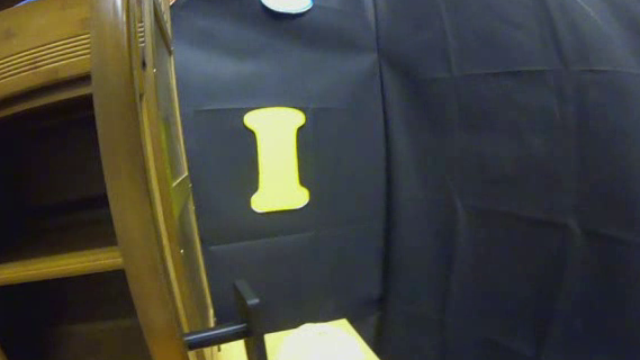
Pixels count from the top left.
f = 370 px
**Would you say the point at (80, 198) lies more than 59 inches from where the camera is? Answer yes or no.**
no

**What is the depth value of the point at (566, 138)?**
about 63.5 centimeters

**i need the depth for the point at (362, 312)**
about 118.9 centimeters

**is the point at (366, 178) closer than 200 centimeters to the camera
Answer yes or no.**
yes

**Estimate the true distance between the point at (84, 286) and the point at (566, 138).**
about 110.3 centimeters

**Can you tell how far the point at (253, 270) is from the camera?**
about 101.4 centimeters

